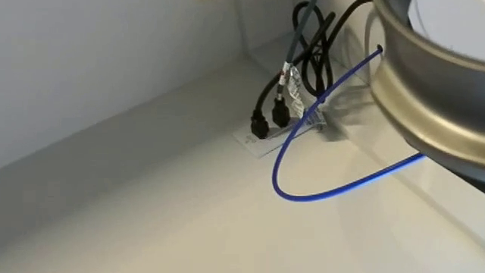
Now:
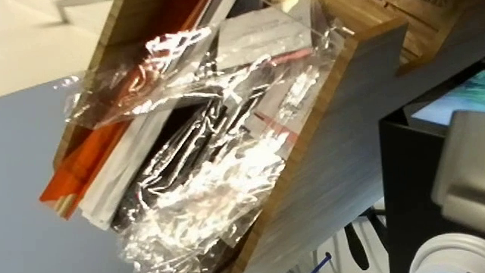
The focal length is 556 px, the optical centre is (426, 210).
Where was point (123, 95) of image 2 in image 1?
out of view
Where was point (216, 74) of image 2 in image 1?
out of view
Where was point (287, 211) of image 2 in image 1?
out of view
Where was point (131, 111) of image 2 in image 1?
out of view
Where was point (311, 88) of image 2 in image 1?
out of view
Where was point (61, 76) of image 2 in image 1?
out of view
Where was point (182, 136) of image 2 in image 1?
out of view
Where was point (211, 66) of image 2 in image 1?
out of view
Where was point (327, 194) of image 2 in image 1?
out of view
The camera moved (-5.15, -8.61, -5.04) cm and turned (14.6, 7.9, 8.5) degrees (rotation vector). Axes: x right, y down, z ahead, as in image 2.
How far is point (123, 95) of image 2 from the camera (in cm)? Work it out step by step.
In image 1: out of view, so can't triangulate
Estimated depth: about 36.6 cm
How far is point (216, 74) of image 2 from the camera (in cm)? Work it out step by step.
In image 1: out of view, so can't triangulate
Estimated depth: about 35.9 cm
